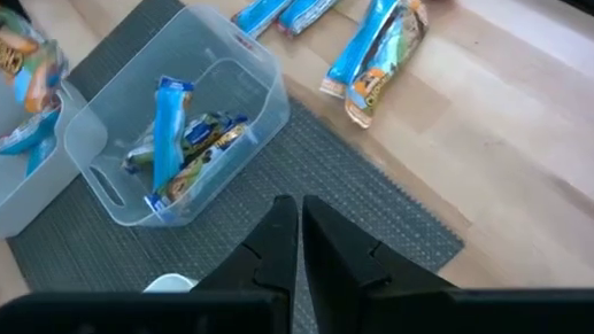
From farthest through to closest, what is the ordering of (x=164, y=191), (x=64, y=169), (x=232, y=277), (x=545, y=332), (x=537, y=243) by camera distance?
(x=64, y=169) > (x=164, y=191) > (x=537, y=243) > (x=232, y=277) > (x=545, y=332)

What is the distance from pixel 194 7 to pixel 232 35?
47 millimetres

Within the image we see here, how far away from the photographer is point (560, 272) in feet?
0.98

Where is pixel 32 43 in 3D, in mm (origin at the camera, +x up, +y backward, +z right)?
(62, -175, -133)

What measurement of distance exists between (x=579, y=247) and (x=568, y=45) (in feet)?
0.58

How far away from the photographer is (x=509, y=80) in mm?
348

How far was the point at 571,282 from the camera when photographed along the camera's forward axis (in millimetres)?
296

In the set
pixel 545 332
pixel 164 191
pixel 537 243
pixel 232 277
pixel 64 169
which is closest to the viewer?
pixel 545 332

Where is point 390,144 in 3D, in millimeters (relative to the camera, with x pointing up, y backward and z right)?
(22, -357, 86)

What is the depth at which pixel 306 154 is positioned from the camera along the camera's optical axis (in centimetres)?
37.2

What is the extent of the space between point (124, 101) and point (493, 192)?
361 mm

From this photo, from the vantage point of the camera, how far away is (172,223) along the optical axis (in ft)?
1.15

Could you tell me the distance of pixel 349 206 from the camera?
34.8 centimetres

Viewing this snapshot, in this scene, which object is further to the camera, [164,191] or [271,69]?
[164,191]

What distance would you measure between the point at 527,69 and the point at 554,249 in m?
0.16

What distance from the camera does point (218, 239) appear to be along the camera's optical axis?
367 mm

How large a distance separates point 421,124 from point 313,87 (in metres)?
0.11

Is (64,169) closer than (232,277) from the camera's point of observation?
No

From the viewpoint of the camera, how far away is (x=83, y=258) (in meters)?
0.40

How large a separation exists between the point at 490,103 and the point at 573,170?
83mm

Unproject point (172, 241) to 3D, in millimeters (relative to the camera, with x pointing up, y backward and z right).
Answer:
(-76, -377, -127)

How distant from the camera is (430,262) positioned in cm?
32.0
